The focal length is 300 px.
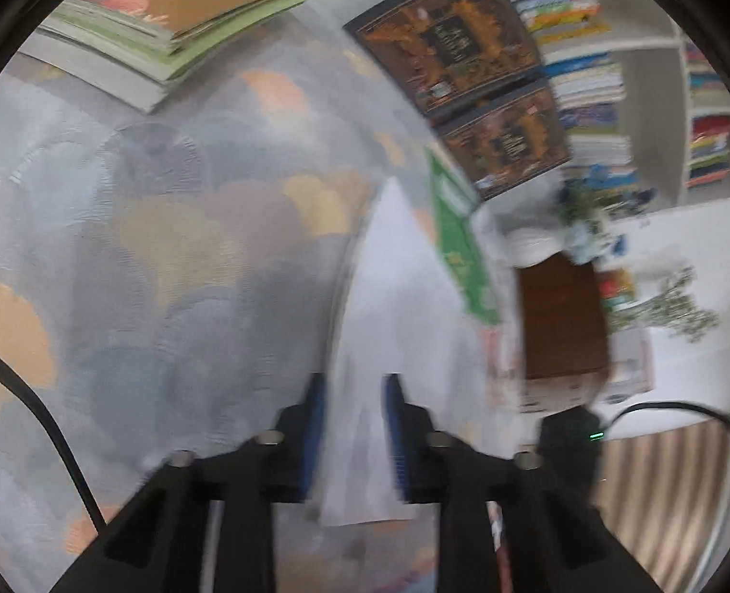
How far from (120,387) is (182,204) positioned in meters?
0.081

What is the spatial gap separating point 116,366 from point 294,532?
0.391 feet

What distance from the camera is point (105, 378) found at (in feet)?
0.236

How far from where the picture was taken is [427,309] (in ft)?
0.843

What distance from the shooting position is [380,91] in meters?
0.301

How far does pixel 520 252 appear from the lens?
61.1cm

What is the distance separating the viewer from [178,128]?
0.348ft

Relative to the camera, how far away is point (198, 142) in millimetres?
115

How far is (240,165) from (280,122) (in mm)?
53

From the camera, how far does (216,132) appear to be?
12.4 cm

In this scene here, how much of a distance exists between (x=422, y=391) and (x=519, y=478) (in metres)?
0.169

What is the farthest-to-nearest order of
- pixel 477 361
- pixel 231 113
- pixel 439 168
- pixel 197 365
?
1. pixel 439 168
2. pixel 477 361
3. pixel 231 113
4. pixel 197 365

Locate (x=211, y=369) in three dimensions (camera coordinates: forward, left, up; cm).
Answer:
(10.8, 6.4, -3.0)

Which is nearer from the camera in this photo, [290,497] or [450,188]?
[290,497]

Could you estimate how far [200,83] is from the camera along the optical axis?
0.115 m

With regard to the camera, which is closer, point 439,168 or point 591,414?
point 591,414

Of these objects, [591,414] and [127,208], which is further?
[591,414]

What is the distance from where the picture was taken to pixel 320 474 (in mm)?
137

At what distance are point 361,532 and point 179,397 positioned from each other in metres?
0.148

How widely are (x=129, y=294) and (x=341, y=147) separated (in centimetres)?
18.2

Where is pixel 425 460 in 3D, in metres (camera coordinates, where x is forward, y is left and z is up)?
(0.078, -0.019, -0.049)

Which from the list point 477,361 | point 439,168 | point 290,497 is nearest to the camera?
point 290,497

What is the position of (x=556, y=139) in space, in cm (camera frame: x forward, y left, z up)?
(40.4, -35.6, 29.2)
